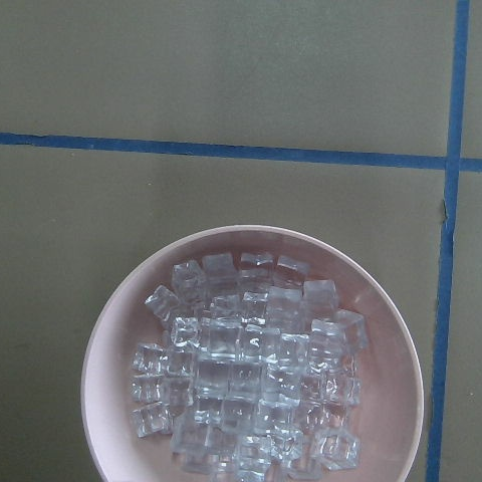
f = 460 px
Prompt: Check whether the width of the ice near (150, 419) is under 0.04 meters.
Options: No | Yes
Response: Yes

